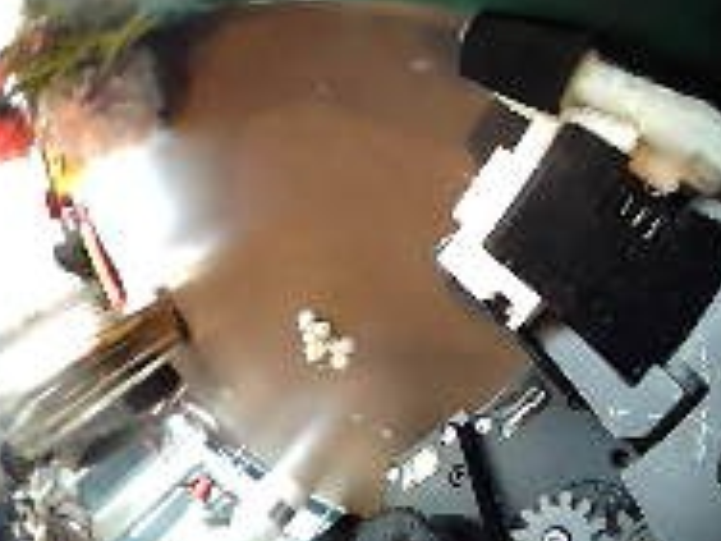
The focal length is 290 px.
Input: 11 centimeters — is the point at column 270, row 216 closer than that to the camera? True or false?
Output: False
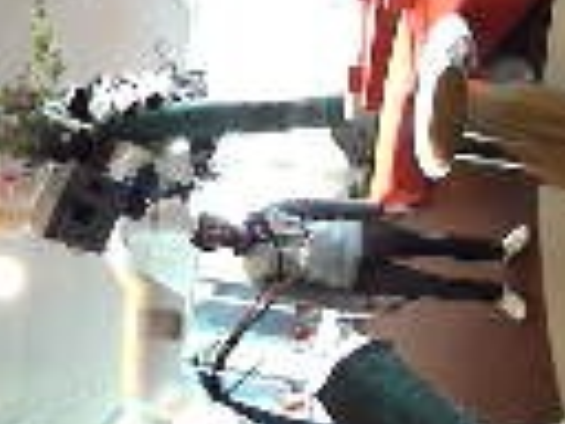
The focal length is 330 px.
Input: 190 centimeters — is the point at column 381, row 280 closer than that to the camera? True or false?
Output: True
